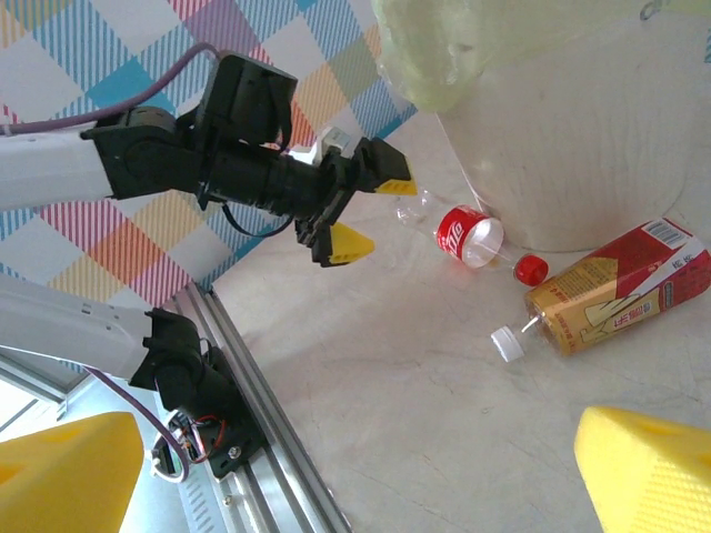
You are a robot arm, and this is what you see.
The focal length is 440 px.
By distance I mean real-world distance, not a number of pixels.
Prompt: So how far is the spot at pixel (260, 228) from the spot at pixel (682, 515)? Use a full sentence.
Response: distance from the spot at pixel (260, 228) to the spot at pixel (682, 515) is roughly 820 millimeters

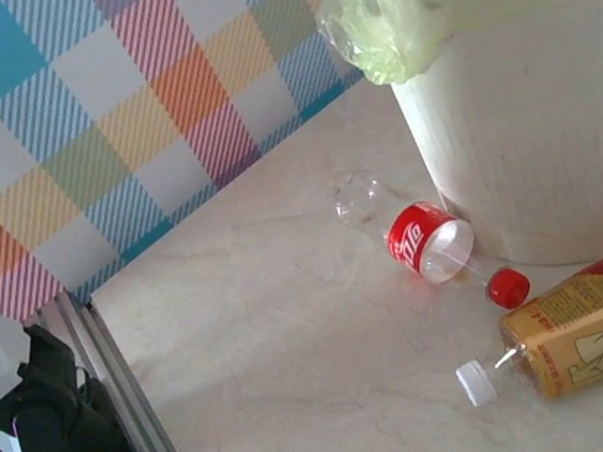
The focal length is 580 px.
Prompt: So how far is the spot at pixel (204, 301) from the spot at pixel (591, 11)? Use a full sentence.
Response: distance from the spot at pixel (204, 301) to the spot at pixel (591, 11) is roughly 470 millimeters

